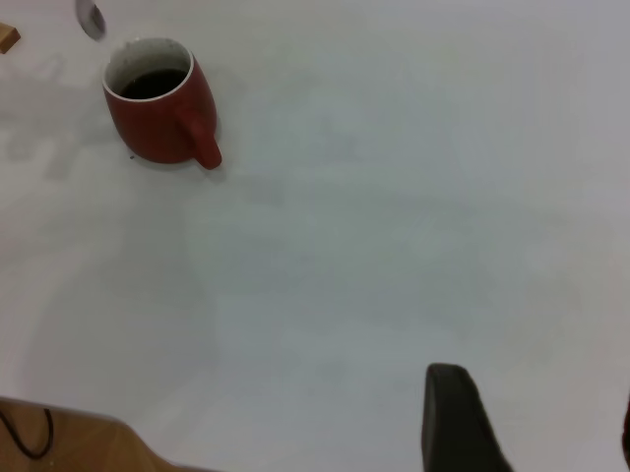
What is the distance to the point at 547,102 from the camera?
62.2 centimetres

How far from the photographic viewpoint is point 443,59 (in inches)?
25.79

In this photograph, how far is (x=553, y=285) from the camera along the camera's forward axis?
52.0 centimetres

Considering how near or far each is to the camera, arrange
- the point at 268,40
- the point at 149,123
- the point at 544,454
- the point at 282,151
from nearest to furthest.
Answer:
the point at 544,454 < the point at 149,123 < the point at 282,151 < the point at 268,40

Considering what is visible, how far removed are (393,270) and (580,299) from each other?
158 mm

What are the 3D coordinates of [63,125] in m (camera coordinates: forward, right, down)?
(0.621, -0.253, -0.119)

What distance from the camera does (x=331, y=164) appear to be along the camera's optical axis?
1.933ft

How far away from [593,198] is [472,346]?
7.65 inches

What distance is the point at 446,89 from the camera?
0.634 m

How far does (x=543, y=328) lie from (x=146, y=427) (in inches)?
13.01

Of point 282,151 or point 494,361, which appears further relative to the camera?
point 282,151

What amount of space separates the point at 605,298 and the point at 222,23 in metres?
0.494

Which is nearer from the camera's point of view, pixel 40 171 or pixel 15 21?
pixel 40 171

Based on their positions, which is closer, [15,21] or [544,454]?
[544,454]

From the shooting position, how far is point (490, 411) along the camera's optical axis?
46.8 cm

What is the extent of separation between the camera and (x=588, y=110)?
0.615 meters

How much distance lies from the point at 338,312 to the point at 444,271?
0.102m

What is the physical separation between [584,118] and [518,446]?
1.121 ft

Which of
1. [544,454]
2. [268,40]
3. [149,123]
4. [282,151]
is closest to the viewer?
[544,454]

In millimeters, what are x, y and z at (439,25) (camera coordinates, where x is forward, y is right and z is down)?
(681, 147, -245)

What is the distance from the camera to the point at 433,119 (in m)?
0.615

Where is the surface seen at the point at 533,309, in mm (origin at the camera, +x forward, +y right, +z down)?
(509, 189, 58)

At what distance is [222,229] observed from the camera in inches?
21.86
